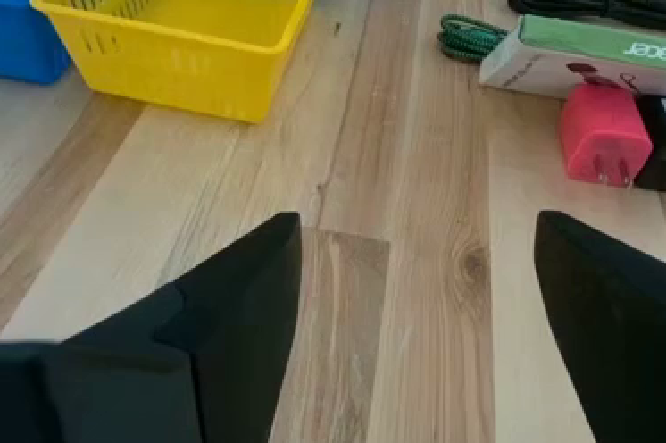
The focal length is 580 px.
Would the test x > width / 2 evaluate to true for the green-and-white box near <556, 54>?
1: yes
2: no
1

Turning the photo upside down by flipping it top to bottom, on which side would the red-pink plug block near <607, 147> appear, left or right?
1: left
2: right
2

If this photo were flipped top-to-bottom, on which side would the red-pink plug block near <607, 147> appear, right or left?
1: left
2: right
2

